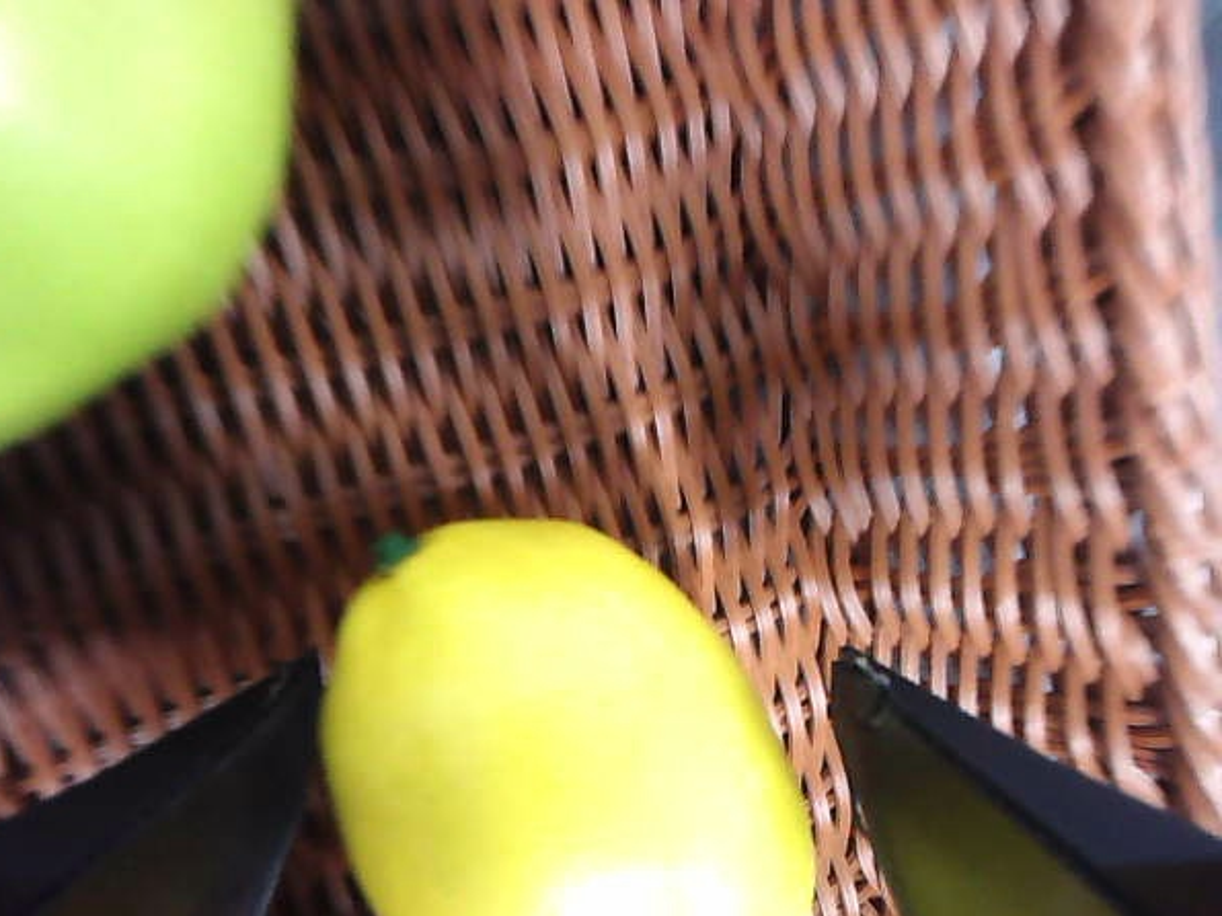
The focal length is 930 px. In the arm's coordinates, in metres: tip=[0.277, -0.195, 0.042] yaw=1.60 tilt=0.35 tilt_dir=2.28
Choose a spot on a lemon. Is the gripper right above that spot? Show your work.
Lemon: pixel (565, 783)
Going straight down, the gripper lands at: (579, 682)
Offset right in the picture: about -0.009 m
Offset up in the picture: about -0.002 m
Picture right, in the arm's axes = (cos(yaw), sin(yaw)) = (cos(1.60), sin(1.60)) = (-0.029, 1.000)
Picture up, in the arm's axes = (-sin(yaw), cos(yaw)) = (-1.000, -0.029)
Move = offset right * picture right + offset up * picture up = -0.009 * (-0.029, 1.000) + (-0.002) * (-1.000, -0.029) = (0.002, -0.009) m
Goal = tip + move = (0.277, -0.195) + (0.002, -0.009) = (0.279, -0.204) m
Length of the move = sqrt(0.002^2 + (-0.009)^2) = 0.009 m
Lined up (within 0.02 m)? 0.009 < 0.02, so yes
